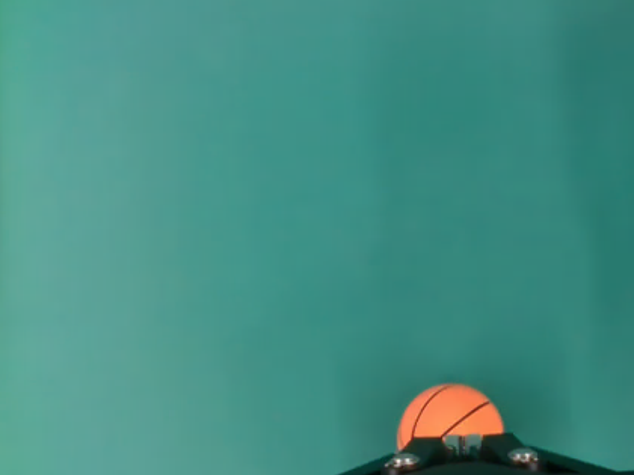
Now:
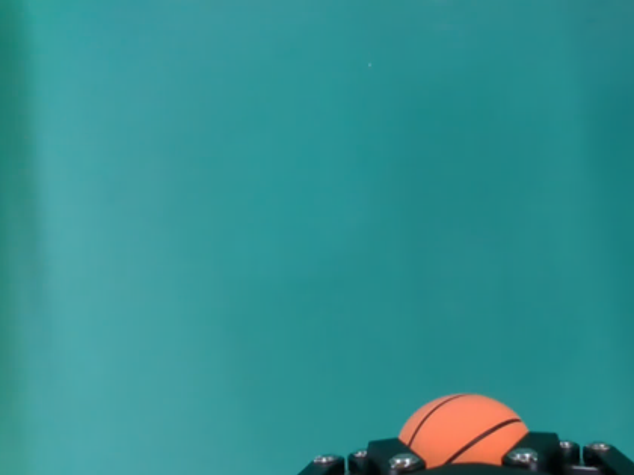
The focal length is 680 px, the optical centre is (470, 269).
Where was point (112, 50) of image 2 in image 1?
out of view
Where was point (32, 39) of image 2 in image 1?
out of view
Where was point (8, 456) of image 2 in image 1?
out of view
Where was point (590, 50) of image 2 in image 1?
out of view
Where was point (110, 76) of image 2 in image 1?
out of view
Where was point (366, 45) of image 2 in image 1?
out of view
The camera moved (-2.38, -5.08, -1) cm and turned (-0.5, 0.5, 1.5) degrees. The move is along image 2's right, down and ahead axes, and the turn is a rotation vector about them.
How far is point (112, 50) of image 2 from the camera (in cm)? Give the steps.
Match in image 1: out of view, so can't triangulate
Depth by eye ≈ 44.9 cm
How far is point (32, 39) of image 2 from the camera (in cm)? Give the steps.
Match in image 1: out of view, so can't triangulate
Depth by eye ≈ 45.0 cm
